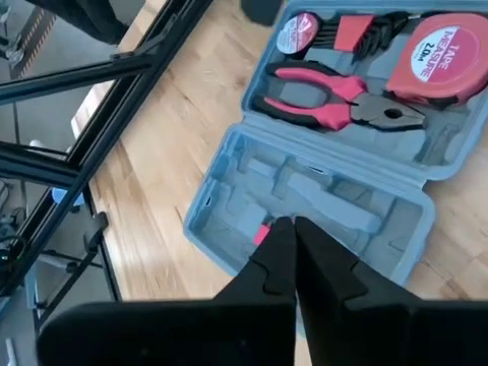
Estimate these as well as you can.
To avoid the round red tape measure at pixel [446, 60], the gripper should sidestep left.
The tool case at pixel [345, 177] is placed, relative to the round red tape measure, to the left in this shot.
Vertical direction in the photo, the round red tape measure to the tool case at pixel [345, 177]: down.
